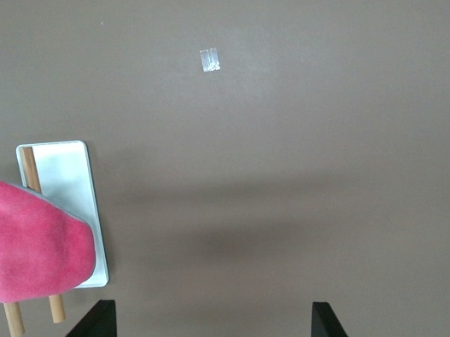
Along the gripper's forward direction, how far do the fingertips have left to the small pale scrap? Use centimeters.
32.6 centimeters or so.
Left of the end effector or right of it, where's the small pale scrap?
For the small pale scrap, it's left.
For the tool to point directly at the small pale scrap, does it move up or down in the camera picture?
Up, toward the small pale scrap.
